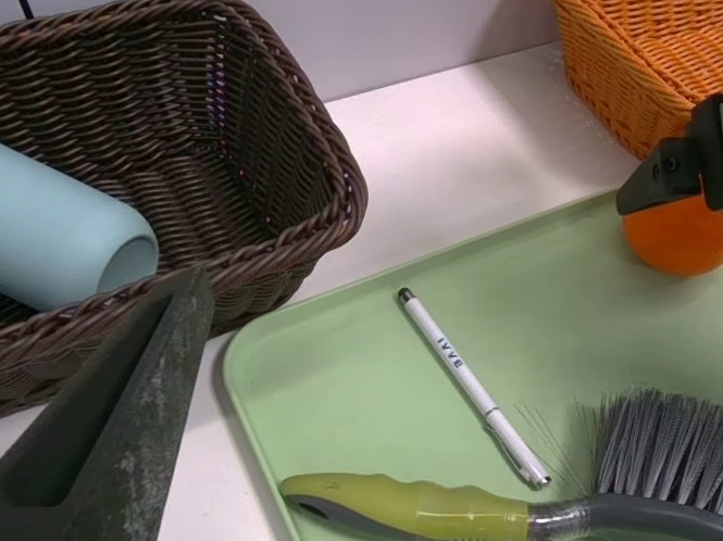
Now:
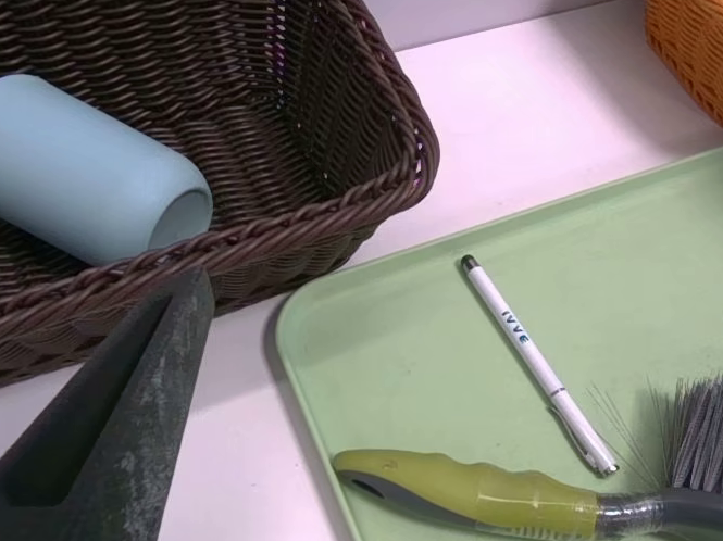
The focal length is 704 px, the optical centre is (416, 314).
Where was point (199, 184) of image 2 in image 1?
[145, 231]
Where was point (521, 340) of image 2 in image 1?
[456, 365]
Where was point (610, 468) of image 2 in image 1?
[542, 480]
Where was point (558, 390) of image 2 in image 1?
[491, 410]
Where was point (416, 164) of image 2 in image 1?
[347, 205]
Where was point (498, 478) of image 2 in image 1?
[436, 494]
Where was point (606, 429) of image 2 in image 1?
[537, 444]
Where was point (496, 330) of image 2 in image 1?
[432, 357]
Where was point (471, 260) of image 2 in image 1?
[407, 292]
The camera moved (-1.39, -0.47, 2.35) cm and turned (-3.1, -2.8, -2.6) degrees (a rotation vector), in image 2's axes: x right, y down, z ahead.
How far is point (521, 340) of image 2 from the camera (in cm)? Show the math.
Same point in image 1: (456, 365)
Lens distortion: small
With the camera's turn undone = (456, 365) rotated by (3.1, 2.8, 2.6) degrees = (489, 329)
Parallax in x = 489 - 521 = -32 px
Pixels from centre = 489 - 416 = 73 px
Depth = (focal length * move right - pixels from centre * move ahead) / parallax = (704 * (-1.39) - 73 * 2.35) / (-32) = (-978.56 - 171.55) / (-32) = -1150.11 / (-32) = 35.9 cm
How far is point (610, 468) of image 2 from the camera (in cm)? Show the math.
Same point in image 1: (542, 480)
Lens distortion: small
With the camera's turn undone = (542, 480) rotated by (3.1, 2.8, 2.6) degrees = (569, 448)
Parallax in x = 569 - 610 = -41 px
Pixels from centre = 569 - 416 = 153 px
Depth = (focal length * move right - pixels from centre * move ahead) / parallax = (704 * (-1.39) - 153 * 2.35) / (-41) = (-978.56 - 359.55) / (-41) = -1338.11 / (-41) = 32.6 cm
